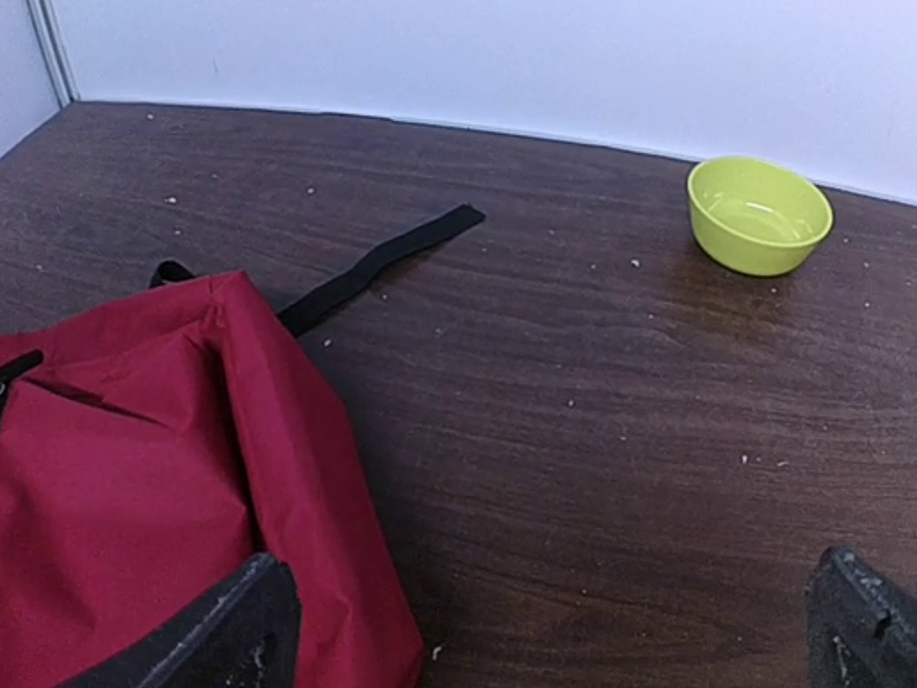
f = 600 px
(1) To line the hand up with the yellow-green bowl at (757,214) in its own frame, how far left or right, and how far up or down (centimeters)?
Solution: 17cm to the right, then 6cm down
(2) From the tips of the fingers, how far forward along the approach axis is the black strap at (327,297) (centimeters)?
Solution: 29cm
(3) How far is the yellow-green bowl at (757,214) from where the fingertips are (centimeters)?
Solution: 43cm
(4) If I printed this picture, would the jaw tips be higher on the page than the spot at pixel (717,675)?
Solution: yes
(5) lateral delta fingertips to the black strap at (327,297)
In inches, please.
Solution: 6in to the left
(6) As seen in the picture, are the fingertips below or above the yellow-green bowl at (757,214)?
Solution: below
